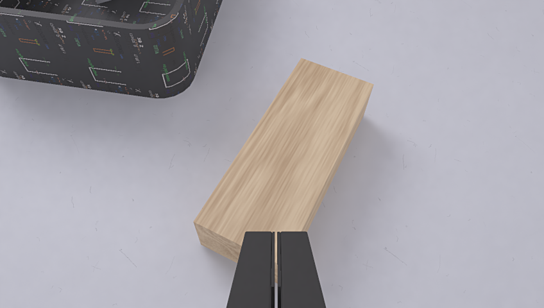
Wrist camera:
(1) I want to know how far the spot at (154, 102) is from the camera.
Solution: 30.1 cm
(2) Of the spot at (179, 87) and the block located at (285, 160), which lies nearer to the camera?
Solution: the block located at (285, 160)
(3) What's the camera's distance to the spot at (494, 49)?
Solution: 33.9 cm
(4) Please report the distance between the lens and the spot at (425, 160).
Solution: 27.8 cm
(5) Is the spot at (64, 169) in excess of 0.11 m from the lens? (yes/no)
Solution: yes
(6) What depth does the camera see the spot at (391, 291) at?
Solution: 22.9 cm
